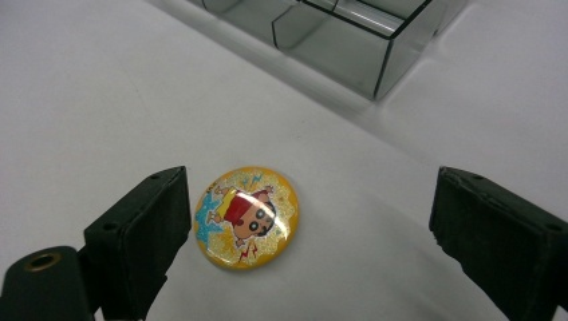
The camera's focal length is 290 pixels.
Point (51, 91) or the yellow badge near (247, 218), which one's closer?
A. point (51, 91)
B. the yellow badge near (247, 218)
B.
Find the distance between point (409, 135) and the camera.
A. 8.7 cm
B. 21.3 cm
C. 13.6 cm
C.
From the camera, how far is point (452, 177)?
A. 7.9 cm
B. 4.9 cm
A.
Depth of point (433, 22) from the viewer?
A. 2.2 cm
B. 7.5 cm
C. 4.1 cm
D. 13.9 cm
D.
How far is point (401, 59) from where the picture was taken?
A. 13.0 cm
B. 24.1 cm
A.
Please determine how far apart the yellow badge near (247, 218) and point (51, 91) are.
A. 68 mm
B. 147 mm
B.
